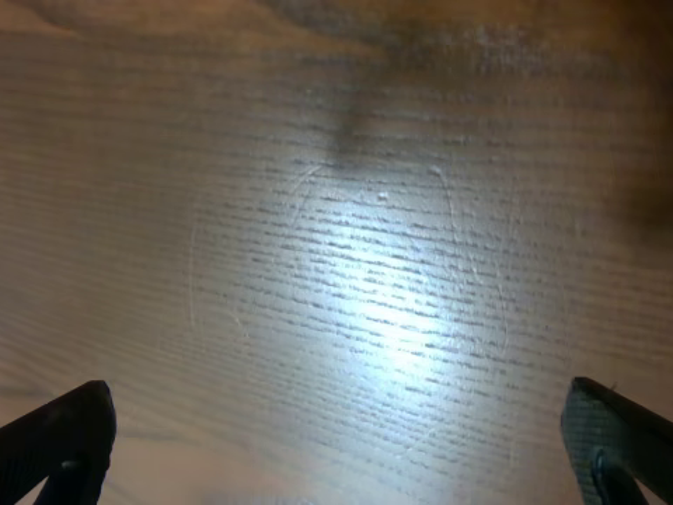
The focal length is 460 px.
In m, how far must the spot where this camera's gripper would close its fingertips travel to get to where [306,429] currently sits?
0.104

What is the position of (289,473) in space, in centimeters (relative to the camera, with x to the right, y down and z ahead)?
(-2.1, 10.1, 20.7)

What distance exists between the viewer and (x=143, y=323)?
194 mm

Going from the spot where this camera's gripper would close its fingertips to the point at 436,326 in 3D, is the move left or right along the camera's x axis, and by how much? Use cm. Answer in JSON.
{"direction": "right", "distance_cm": 3.3}

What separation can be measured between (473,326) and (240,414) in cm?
11.3

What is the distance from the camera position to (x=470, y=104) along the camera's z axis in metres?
0.117

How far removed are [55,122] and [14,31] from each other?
0.031 metres

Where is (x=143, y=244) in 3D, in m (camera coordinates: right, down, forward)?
(-0.074, -0.003, 0.175)

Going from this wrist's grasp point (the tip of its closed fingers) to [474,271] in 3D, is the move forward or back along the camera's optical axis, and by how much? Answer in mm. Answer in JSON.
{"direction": "forward", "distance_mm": 42}

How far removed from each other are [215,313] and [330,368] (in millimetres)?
50

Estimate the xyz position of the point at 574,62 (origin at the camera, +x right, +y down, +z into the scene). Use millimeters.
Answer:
(56, -45, 106)

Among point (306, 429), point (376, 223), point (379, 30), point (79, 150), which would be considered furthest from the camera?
point (306, 429)

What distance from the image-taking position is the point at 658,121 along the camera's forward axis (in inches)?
4.17

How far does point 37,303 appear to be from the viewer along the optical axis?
0.214m

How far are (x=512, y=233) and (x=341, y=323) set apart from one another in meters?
0.065

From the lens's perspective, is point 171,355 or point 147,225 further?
point 171,355

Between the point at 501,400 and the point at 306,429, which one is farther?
the point at 306,429

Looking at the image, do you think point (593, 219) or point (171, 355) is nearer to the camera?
point (593, 219)

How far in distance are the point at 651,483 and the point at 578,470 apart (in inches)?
0.91

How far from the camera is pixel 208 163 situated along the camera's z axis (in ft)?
0.492

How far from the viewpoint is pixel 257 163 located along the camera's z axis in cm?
14.4

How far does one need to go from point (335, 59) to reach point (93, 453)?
0.358ft

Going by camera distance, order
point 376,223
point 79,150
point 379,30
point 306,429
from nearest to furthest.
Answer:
point 379,30 < point 376,223 < point 79,150 < point 306,429

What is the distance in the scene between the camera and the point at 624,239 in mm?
119

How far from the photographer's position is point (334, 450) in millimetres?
191

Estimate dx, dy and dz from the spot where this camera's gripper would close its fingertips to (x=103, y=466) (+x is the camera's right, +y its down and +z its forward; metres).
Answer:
(-0.048, 0.010, -0.001)

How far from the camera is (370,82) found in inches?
4.83
